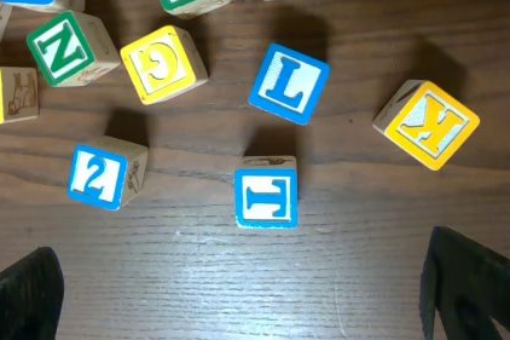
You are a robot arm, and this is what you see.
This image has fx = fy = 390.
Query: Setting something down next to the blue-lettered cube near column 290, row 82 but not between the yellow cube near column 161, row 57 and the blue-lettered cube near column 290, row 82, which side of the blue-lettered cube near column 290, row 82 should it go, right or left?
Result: Right.
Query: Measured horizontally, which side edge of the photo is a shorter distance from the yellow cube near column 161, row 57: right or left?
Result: Left.
